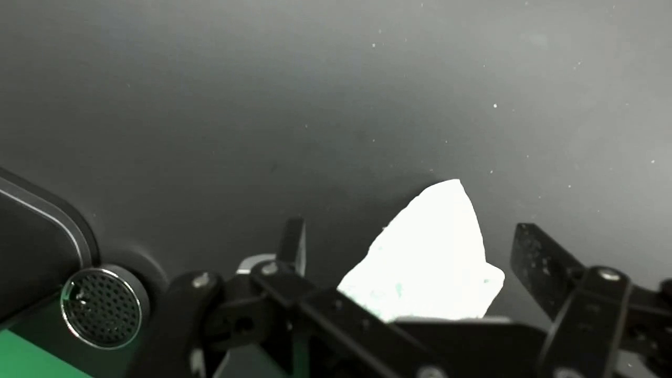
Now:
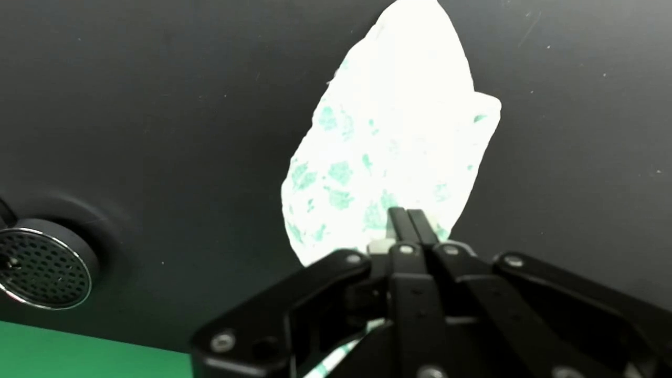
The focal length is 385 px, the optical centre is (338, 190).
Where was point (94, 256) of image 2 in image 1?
[148, 307]
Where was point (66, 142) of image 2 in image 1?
[168, 213]
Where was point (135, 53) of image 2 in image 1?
[246, 168]
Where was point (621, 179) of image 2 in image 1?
hidden
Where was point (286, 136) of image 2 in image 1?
[335, 252]
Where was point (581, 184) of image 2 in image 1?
hidden
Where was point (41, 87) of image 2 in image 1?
[170, 173]
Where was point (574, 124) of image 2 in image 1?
hidden
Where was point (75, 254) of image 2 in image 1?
[138, 303]
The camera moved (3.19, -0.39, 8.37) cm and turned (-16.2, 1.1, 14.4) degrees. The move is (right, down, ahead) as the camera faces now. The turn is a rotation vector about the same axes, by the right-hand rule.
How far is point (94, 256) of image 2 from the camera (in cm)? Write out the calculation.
In image 1: (148, 307)
Lens distortion: small
Without the rotation = (148, 307) rotated by (16.2, -1.1, -14.4) degrees = (171, 238)
Parallax in x = 171 - 94 = 77 px
Pixels from centre = 171 - 338 = -167 px
Depth = (focal length * move right - pixels from centre * move ahead) / parallax = (385 * 3.19 - (-167) * 8.37) / 77 = (1228.15 - (-1397.79)) / 77 = 2625.94 / 77 = 34.1 cm
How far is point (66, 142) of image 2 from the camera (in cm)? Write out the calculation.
In image 1: (168, 213)
Lens distortion: small
Without the rotation = (168, 213) rotated by (16.2, -1.1, -14.4) degrees = (155, 148)
Parallax in x = 155 - 66 = 89 px
Pixels from centre = 155 - 338 = -183 px
Depth = (focal length * move right - pixels from centre * move ahead) / parallax = (385 * 3.19 - (-183) * 8.37) / 89 = (1228.15 - (-1531.71)) / 89 = 2759.86 / 89 = 31.0 cm
